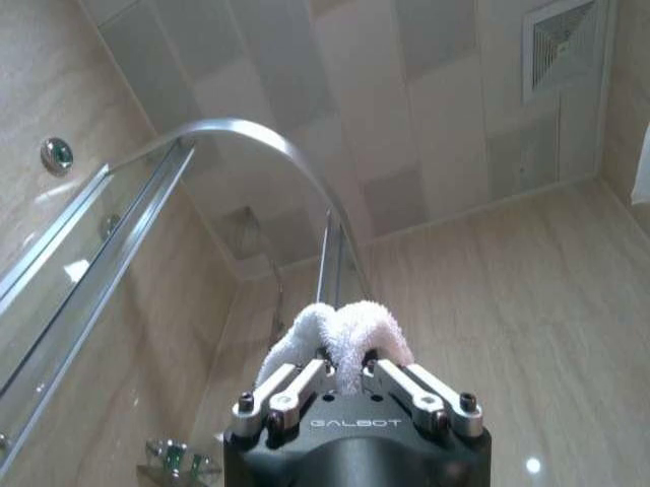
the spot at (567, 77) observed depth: 1344 mm
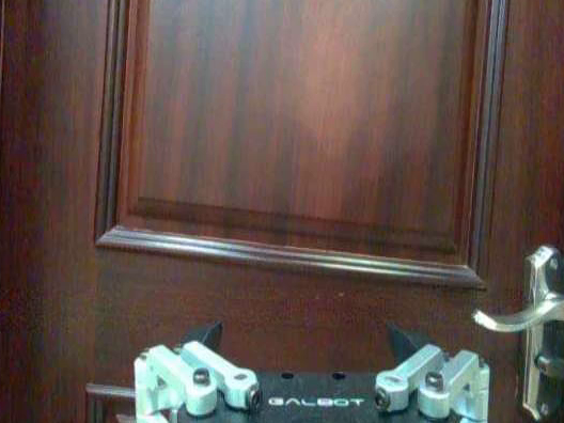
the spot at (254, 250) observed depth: 396 mm
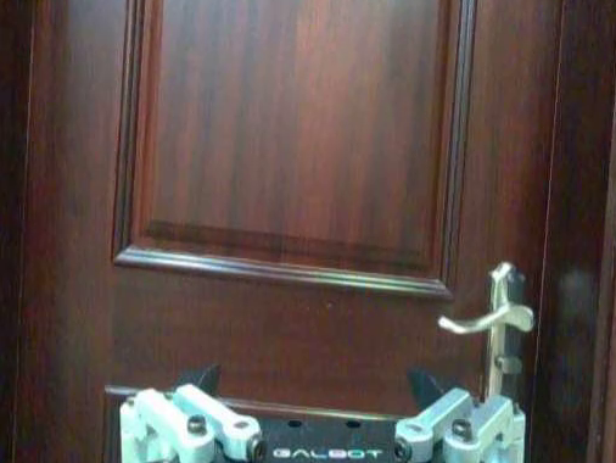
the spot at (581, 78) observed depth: 483 mm
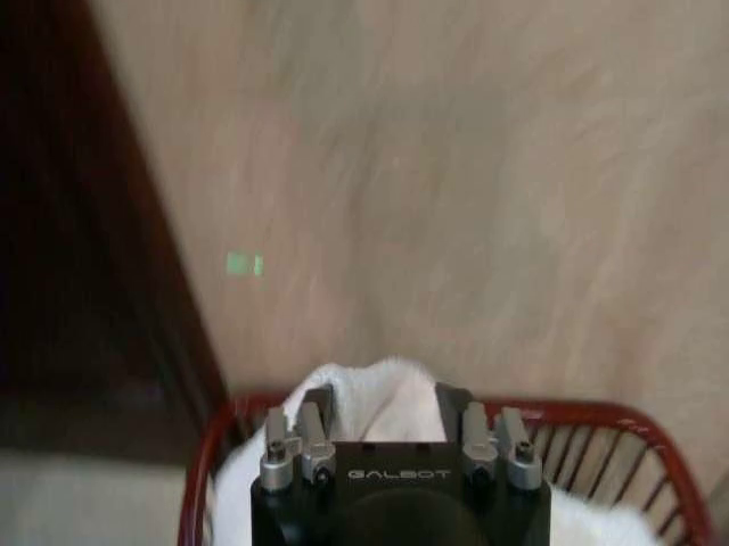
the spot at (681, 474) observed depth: 351 mm
